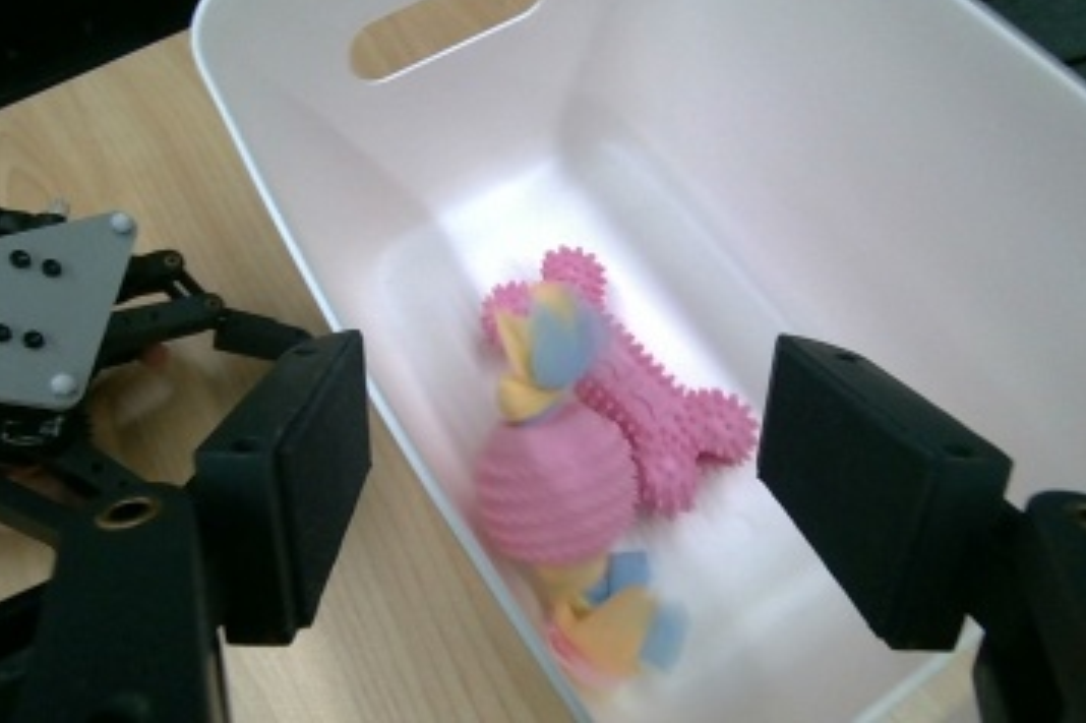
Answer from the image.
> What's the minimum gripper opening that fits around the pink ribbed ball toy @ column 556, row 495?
5.6 centimetres
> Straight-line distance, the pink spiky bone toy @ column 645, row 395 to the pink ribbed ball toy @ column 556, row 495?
5.5 centimetres
